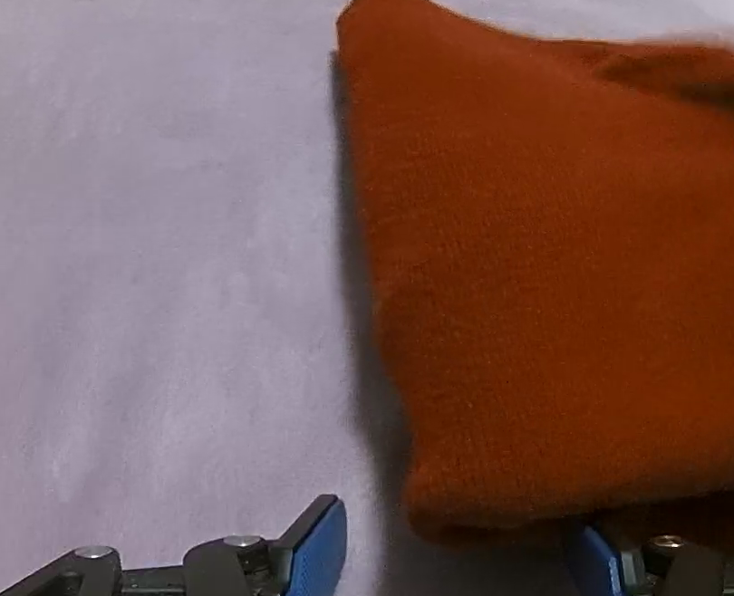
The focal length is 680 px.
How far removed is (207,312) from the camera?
0.663ft

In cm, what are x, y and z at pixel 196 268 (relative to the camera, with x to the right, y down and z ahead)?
(-5.5, -1.0, 21.3)

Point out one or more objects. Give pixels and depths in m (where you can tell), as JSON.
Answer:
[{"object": "red knit garment", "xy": [593, 292]}, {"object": "lilac bed", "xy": [41, 201], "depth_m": 0.224}]

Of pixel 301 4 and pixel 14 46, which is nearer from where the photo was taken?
pixel 14 46

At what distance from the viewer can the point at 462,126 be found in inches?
7.80

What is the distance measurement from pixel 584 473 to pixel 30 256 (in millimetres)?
183

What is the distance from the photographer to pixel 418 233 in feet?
0.557

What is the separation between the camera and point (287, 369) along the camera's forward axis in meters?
0.193

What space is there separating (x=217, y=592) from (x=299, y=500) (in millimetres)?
81

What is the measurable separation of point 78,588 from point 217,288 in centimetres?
13.0

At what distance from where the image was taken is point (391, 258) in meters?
0.167

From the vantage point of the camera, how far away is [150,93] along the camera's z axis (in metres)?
0.270

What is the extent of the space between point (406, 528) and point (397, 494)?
0.033ft

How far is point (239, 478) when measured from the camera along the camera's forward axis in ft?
0.552

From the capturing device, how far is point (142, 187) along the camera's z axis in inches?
9.22

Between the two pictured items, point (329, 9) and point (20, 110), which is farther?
point (329, 9)

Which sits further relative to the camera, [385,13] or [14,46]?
[14,46]

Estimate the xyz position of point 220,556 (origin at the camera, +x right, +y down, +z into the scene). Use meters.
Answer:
(-0.023, 0.039, 0.097)
